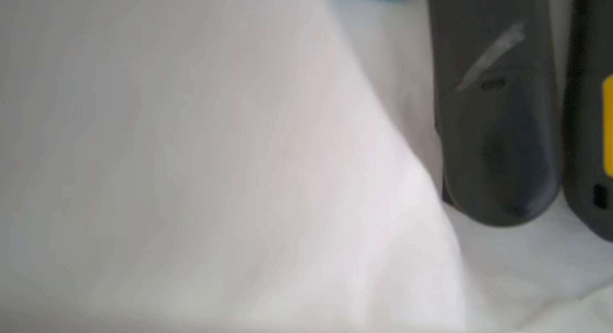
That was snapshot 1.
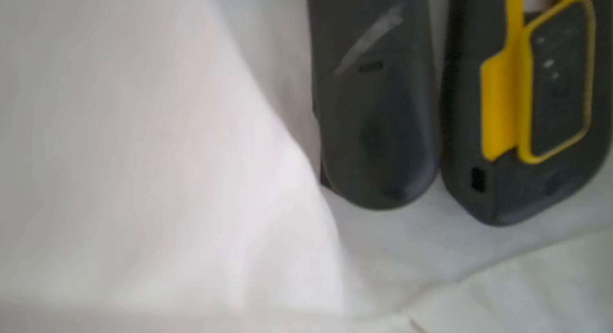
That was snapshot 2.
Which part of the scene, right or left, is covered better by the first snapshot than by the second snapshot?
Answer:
left
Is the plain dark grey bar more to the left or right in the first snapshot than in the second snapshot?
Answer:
right
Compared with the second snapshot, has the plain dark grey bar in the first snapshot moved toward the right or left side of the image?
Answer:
right
